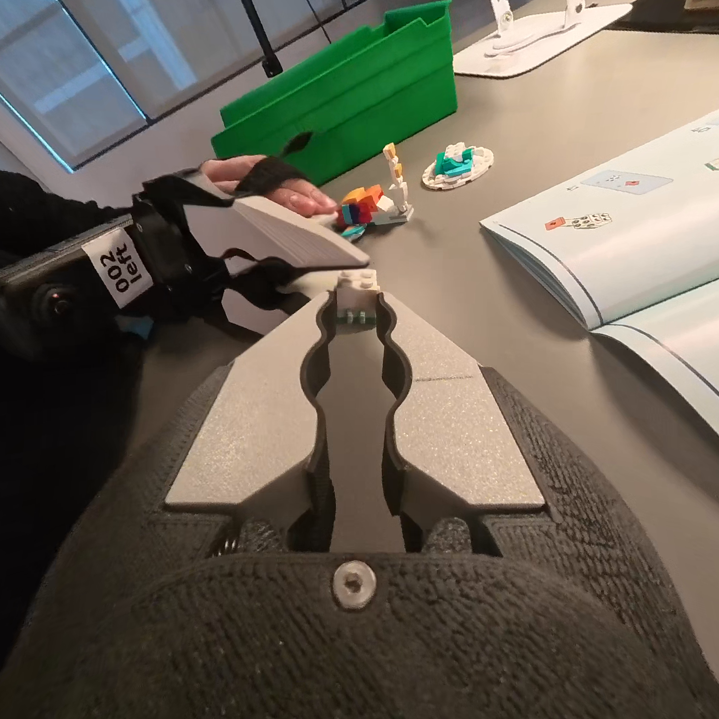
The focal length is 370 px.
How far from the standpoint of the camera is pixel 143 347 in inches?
13.54

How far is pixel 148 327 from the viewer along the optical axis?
359 mm

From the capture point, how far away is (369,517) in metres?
0.167

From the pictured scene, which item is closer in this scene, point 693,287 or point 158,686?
point 158,686

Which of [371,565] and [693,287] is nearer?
[371,565]

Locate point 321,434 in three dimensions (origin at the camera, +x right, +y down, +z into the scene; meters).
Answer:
(-0.008, 0.015, 0.079)

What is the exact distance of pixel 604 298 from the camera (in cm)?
17.3

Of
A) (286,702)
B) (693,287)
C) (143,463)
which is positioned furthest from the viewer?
(693,287)

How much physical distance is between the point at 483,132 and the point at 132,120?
9.993 feet

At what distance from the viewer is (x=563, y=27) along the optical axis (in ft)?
1.417

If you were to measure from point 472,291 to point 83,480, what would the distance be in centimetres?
26.8

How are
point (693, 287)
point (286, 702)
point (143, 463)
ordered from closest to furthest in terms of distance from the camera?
point (286, 702)
point (143, 463)
point (693, 287)

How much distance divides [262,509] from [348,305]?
91 millimetres

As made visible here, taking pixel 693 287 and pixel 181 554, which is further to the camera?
pixel 693 287

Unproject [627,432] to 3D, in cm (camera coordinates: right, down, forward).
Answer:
(10.3, 2.7, 14.6)

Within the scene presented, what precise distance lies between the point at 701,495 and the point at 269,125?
432 millimetres

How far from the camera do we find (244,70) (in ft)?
7.531

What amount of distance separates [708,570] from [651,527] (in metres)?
0.015

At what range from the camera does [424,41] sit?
352 mm

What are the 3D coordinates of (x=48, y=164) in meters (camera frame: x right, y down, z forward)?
(-2.196, -1.392, 2.492)

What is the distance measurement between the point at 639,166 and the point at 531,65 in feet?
0.940

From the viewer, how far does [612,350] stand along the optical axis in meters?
0.167

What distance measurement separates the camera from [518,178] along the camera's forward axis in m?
0.281
